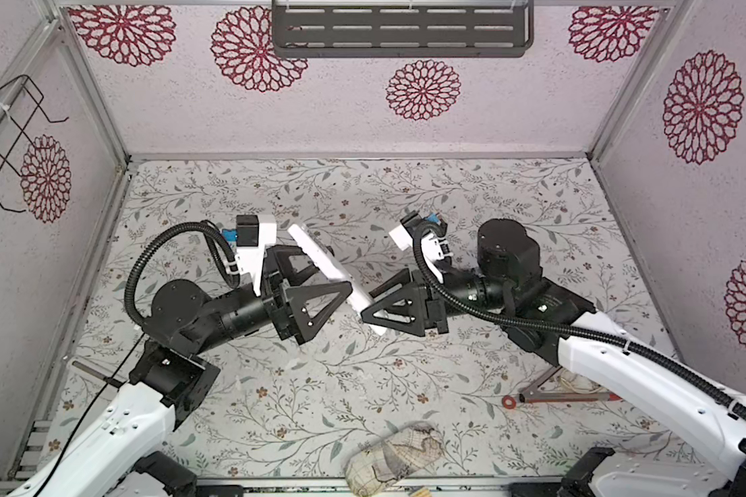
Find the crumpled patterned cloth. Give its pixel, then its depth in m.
(406, 450), 0.778 m
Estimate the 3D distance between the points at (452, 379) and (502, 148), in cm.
63.4
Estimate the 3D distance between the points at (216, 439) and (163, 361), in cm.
31.1
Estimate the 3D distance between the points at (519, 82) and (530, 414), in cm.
69.3
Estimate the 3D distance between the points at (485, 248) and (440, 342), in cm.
40.3
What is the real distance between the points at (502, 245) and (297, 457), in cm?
49.6
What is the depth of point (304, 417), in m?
0.849
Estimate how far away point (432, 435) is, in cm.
79.7
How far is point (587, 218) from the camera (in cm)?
111.9
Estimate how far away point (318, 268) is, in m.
0.627
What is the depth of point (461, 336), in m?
0.940
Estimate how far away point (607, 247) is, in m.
1.070
